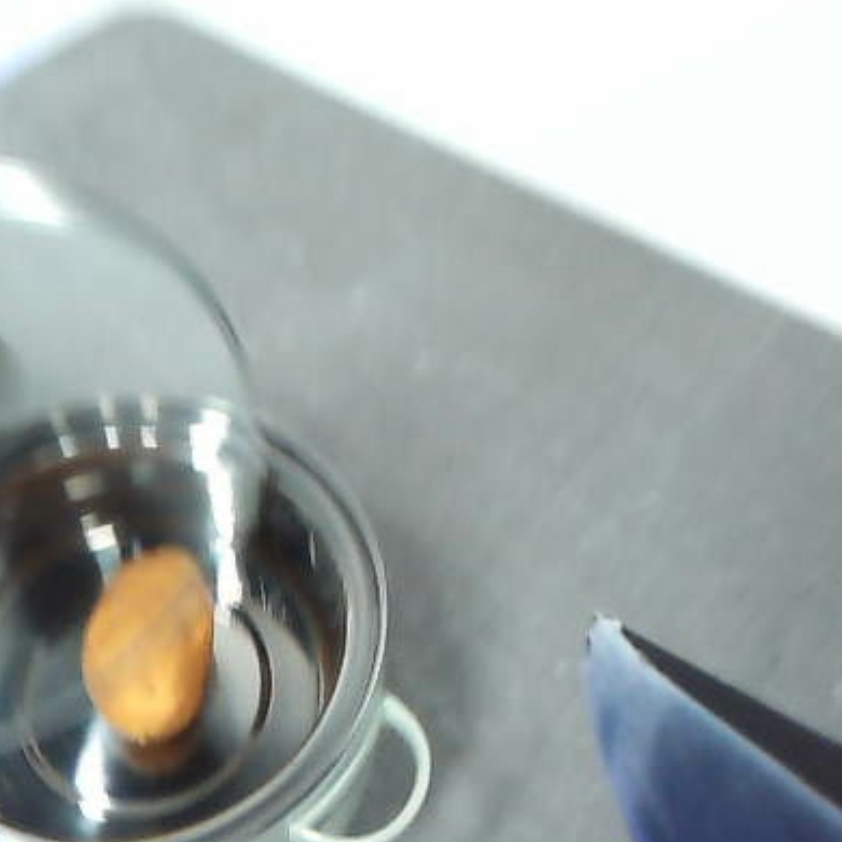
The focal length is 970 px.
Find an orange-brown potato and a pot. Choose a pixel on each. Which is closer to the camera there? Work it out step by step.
Orange-brown potato: at (152, 642), depth ≈ 46.4 cm
Pot: at (331, 804), depth ≈ 40.4 cm
Compare the depths: 40.4 < 46.4
Answer: pot
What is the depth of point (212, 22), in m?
0.975
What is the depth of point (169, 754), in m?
0.498
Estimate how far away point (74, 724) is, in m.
0.512
